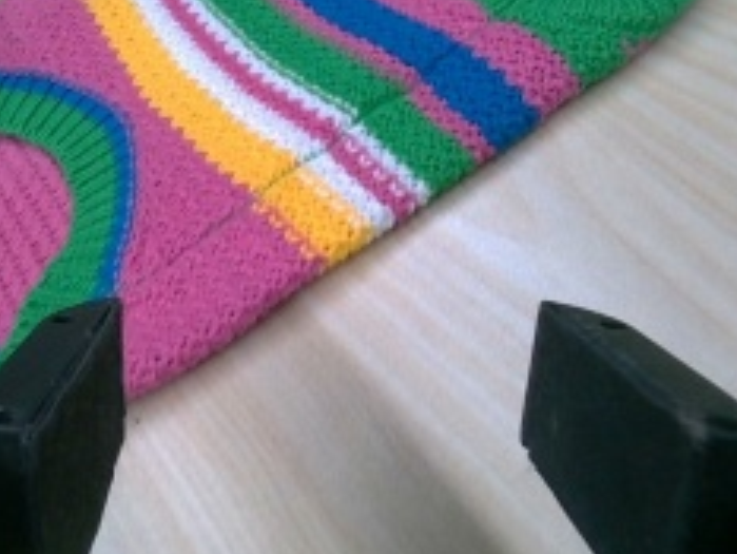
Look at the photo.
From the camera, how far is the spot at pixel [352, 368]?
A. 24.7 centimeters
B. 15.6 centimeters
B.
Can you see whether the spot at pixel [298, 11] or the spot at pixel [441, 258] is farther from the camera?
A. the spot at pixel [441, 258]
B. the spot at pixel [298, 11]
B.
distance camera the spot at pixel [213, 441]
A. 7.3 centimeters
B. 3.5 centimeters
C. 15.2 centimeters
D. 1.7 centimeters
C.
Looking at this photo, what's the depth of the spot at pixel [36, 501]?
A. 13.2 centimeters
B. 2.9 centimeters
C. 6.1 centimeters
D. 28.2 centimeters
C.
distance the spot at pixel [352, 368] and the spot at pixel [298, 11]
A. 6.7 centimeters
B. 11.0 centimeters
B.
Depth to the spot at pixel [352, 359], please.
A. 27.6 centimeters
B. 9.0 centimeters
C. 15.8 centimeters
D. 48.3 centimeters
C.
